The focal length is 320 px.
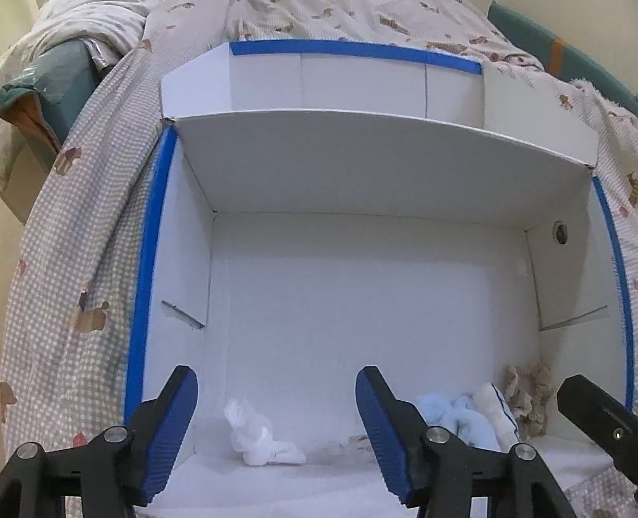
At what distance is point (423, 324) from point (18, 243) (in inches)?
59.68

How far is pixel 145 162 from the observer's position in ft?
1.179

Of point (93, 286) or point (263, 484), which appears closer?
point (263, 484)

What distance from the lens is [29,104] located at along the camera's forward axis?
9.79 inches

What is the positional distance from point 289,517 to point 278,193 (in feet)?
0.748

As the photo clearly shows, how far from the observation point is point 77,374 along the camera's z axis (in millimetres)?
219

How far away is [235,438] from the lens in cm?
19.0

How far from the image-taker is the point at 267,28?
72.9 centimetres

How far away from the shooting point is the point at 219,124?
0.179 meters

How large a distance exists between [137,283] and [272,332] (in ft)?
0.429

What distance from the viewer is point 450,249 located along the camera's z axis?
11.25 inches

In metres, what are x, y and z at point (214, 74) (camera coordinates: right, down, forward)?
(-0.101, -0.197, 0.284)

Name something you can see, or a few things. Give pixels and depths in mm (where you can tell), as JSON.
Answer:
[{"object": "beige lacy scrunchie", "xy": [528, 394], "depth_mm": 228}, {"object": "rumpled duvet", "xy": [332, 0]}, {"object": "white cardboard box", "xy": [332, 308], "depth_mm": 260}]

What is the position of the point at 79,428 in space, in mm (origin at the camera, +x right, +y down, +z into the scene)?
(-206, 146, 192)

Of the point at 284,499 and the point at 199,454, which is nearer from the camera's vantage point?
the point at 284,499

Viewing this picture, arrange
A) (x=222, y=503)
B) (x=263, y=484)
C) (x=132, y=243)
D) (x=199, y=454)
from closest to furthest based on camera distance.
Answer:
(x=222, y=503) < (x=263, y=484) < (x=199, y=454) < (x=132, y=243)

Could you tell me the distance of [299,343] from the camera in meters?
0.248

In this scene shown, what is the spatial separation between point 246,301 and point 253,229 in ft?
0.218
